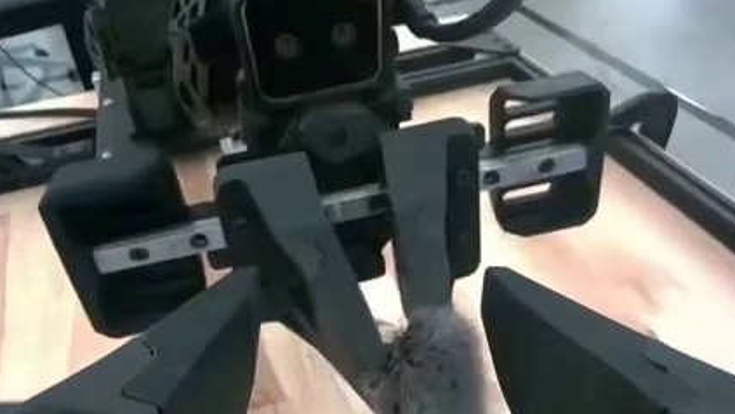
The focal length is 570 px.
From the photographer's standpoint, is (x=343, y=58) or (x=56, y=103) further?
(x=56, y=103)

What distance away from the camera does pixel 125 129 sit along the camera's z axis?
1.664ft

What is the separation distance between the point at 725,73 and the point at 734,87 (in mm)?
107

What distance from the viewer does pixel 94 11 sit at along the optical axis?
43.8cm

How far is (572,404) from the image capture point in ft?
0.259

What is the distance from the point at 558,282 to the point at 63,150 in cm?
42.7

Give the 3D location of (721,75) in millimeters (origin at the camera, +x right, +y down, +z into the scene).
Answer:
(1354, -507, 2263)

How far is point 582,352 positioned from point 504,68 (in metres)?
0.557

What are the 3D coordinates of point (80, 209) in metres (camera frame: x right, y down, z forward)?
(-0.089, 0.001, 0.167)

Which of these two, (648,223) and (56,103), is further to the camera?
(56,103)

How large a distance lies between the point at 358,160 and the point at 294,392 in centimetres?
19.7

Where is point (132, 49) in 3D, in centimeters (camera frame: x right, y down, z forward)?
(-19.5, -13.0, 44.7)

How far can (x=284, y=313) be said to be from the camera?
0.142m

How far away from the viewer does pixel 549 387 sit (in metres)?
0.084

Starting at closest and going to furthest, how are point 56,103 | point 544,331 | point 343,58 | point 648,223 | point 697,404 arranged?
point 697,404, point 544,331, point 343,58, point 648,223, point 56,103

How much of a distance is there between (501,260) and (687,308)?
0.370ft

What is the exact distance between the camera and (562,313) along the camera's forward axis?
8.6cm

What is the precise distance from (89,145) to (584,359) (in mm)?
514

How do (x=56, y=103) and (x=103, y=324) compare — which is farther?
(x=56, y=103)

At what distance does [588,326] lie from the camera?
0.082m

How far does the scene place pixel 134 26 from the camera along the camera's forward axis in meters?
0.435

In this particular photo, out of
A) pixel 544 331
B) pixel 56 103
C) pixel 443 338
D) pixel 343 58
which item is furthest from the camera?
pixel 56 103

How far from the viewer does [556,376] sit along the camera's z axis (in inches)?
3.25
